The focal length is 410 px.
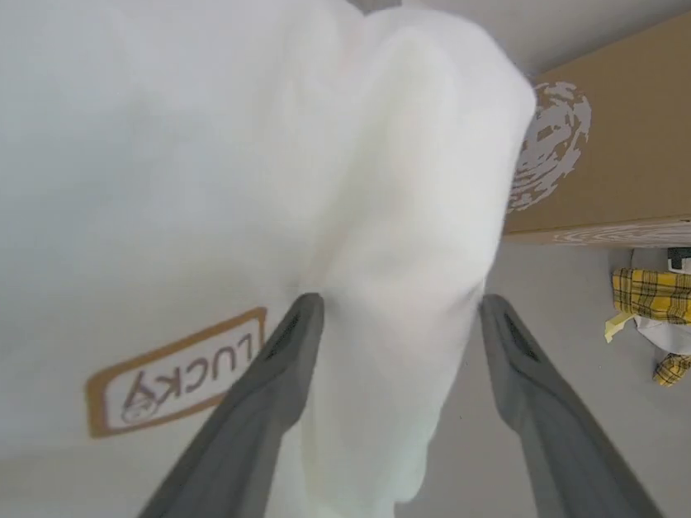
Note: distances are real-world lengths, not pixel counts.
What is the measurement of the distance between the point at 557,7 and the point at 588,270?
1.996ft

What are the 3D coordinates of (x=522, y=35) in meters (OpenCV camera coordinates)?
(0.249, -0.319, 0.539)

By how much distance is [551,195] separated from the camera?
0.54 m

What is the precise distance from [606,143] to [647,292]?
0.55 meters

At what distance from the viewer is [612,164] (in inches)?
18.28

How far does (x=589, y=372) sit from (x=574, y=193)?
0.56 meters

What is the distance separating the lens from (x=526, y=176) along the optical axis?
1.904 ft

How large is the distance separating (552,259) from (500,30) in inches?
19.07

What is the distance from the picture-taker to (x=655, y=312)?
0.82 meters

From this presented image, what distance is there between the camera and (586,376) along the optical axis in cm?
86.8

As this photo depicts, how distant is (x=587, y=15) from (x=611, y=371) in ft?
2.64

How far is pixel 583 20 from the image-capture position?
49.3 centimetres

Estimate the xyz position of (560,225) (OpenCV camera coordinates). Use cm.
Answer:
(29.7, -4.6, 52.9)

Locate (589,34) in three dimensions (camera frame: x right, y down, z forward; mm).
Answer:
(339, -315, 517)

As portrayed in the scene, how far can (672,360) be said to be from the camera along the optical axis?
1.02 meters

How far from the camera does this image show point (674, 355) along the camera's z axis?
1.03 meters

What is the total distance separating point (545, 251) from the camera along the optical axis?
80.9cm
